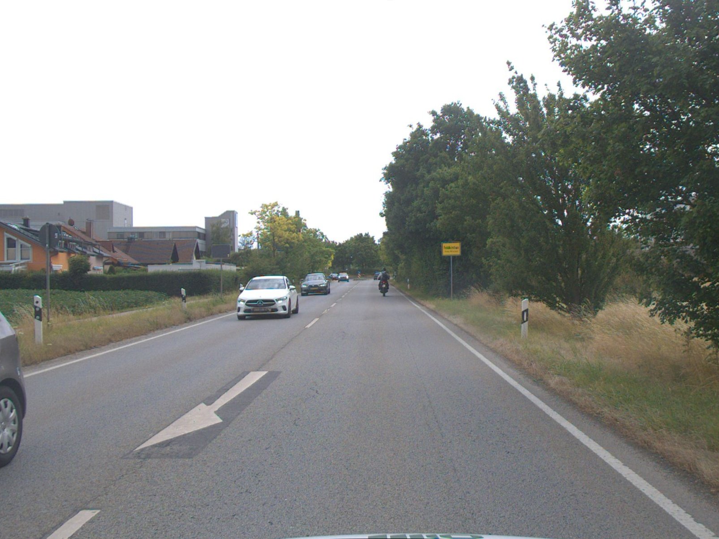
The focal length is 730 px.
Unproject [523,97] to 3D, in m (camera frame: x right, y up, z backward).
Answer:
(4.36, 4.37, -19.14)

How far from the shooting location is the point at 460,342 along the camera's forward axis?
15.7 meters

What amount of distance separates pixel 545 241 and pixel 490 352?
5.71 meters

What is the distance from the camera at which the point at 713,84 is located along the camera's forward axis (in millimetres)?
8088

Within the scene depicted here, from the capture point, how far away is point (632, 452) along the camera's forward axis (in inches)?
238

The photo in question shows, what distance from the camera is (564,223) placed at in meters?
18.7

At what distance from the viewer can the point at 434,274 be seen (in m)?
42.9

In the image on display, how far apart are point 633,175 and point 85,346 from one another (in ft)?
38.2

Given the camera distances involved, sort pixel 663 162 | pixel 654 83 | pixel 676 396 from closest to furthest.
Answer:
1. pixel 676 396
2. pixel 654 83
3. pixel 663 162

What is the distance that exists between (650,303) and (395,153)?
35050mm

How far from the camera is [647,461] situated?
579cm

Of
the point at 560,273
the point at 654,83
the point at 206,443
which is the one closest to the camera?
the point at 206,443

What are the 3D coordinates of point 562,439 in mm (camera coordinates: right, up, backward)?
(1857, -1478, -6579)

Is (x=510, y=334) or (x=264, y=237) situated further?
(x=264, y=237)

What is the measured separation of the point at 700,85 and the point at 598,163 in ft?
6.08

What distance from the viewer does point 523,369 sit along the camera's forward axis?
11.3m

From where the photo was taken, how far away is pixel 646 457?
5.90m

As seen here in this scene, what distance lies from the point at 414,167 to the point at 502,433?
37344 mm

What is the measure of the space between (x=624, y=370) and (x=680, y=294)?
123 cm

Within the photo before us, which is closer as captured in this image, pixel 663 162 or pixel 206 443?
pixel 206 443

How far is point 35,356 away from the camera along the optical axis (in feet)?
20.8

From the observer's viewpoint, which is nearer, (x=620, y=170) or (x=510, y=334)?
(x=620, y=170)

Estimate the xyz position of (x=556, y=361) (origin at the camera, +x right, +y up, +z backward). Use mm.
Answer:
(2939, -1307, -10753)
